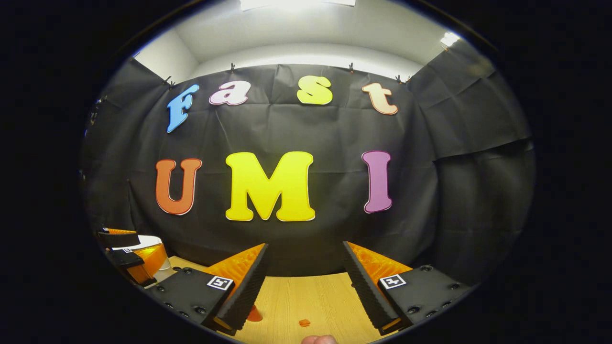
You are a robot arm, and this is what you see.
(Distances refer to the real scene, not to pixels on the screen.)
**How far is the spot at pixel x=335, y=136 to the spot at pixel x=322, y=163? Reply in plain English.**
As the crow flies, the spot at pixel x=335, y=136 to the spot at pixel x=322, y=163 is 164 mm.

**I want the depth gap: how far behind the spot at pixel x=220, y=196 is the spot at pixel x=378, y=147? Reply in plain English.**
The additional distance from the camera to the spot at pixel x=378, y=147, beyond the spot at pixel x=220, y=196, is 117 mm.

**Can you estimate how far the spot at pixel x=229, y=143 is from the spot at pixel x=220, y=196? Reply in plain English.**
The real-world distance between the spot at pixel x=220, y=196 and the spot at pixel x=229, y=143 is approximately 262 mm.

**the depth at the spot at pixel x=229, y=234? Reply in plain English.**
The range from the camera to the spot at pixel x=229, y=234 is 527 mm.

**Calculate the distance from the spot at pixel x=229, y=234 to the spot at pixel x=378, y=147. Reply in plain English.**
Between the spot at pixel x=229, y=234 and the spot at pixel x=378, y=147, the distance is 800 mm.

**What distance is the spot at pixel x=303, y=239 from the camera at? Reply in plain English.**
In camera coordinates, the spot at pixel x=303, y=239 has a depth of 553 mm.

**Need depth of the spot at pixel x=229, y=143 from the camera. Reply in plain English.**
The camera is separated from the spot at pixel x=229, y=143 by 595 mm.

